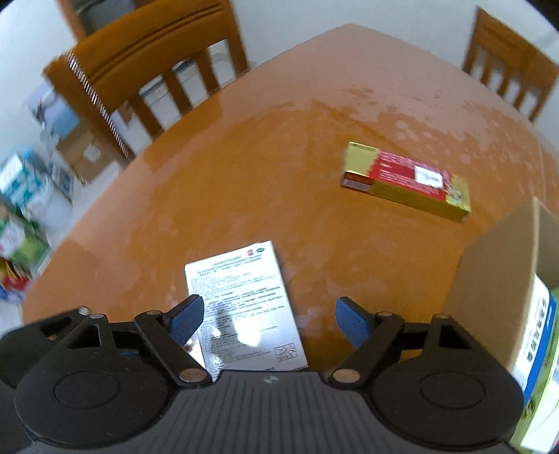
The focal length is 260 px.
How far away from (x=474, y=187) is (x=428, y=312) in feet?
0.54

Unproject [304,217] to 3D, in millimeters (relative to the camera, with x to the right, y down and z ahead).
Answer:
(29, -18, 224)

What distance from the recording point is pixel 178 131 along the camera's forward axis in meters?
0.28

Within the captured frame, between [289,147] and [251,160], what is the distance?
4.1 centimetres

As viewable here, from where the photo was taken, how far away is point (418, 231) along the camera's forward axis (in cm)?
21.0

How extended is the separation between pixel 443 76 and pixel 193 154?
44.0 cm

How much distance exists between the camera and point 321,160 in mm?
247

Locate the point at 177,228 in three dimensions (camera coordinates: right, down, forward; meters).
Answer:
(-0.086, -0.009, 0.230)

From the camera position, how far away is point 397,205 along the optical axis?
0.22 m

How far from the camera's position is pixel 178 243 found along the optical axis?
0.22 meters

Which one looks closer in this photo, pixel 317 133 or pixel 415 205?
pixel 415 205

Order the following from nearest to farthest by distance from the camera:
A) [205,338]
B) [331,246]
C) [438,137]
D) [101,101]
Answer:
[205,338], [331,246], [438,137], [101,101]

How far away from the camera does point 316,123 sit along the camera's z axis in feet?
0.88

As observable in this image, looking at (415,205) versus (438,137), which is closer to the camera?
(415,205)

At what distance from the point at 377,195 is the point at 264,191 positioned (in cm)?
10.6

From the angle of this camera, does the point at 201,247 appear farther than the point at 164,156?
No

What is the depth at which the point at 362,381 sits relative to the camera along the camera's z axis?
52mm

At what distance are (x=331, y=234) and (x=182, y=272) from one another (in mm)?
131

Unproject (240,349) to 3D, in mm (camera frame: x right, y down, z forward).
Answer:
(-22, 81, 178)

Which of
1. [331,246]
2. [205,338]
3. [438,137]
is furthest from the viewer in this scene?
[438,137]

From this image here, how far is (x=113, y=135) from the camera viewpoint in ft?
1.20

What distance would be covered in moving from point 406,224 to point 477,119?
263 millimetres

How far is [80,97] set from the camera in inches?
11.17
